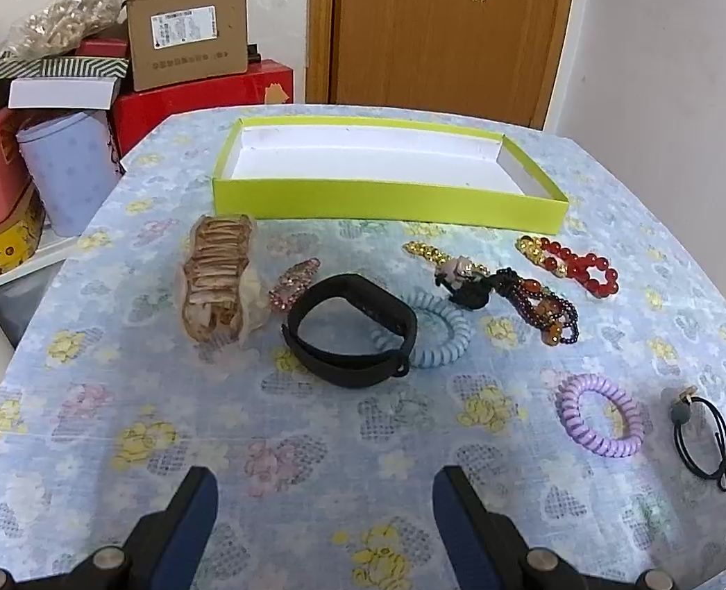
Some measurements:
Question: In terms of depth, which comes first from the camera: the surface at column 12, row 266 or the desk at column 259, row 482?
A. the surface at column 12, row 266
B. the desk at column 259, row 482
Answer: B

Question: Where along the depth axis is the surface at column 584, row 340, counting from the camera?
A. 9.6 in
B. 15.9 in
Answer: A

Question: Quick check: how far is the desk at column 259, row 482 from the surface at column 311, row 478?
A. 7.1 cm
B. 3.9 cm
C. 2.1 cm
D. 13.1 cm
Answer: C

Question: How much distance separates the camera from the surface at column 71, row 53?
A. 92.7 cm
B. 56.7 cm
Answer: B

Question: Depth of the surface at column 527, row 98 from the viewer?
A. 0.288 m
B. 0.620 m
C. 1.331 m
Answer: C

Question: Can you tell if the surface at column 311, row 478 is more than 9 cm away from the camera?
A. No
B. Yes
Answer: B

